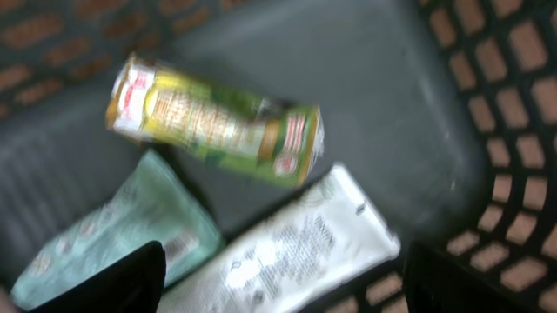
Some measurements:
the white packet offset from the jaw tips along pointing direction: 8.3 cm
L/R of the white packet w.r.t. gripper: right
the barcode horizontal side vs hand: left
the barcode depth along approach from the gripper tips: 7.8 cm
